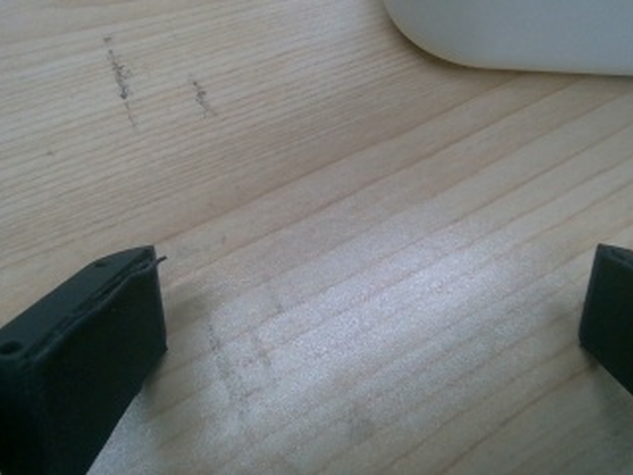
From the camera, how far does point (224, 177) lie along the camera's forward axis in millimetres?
117

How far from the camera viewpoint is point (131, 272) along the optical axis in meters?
0.074

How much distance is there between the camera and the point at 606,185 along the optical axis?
4.43 inches

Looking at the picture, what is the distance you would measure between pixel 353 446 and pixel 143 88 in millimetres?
116

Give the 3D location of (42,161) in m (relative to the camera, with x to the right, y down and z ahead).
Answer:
(-0.076, -0.021, 0.120)

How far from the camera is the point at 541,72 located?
0.430 ft

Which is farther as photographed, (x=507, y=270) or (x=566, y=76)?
(x=566, y=76)

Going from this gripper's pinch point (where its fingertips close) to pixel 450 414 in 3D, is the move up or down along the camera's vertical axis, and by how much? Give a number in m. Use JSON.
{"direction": "down", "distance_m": 0.030}

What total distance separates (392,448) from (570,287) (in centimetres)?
5.6

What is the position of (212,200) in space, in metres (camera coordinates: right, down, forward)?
(-0.027, -0.010, 0.113)

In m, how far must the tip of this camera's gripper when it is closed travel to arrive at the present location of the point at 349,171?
0.026

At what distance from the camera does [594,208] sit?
0.109 meters

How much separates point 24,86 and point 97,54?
0.024 meters

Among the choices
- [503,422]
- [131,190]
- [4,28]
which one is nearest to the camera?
[503,422]

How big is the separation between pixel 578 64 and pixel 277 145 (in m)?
0.096

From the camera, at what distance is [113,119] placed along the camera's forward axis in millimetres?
126

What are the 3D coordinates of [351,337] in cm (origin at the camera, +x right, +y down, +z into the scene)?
(0.8, 2.2, 9.7)

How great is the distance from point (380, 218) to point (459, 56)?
61 millimetres

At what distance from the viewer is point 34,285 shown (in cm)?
10.4

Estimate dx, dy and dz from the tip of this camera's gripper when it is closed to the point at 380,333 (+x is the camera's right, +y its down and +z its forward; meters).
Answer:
(0.002, 0.014, -0.016)

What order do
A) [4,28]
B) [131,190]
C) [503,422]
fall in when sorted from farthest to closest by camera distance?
[4,28] → [131,190] → [503,422]

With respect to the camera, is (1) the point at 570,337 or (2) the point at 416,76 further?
(2) the point at 416,76

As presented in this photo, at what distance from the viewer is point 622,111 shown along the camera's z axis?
12.3cm

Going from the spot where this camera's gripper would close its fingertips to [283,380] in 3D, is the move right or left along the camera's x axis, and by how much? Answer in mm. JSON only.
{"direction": "left", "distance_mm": 19}

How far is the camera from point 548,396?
90mm

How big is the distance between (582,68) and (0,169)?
17.2 cm

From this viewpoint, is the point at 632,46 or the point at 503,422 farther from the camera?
the point at 632,46
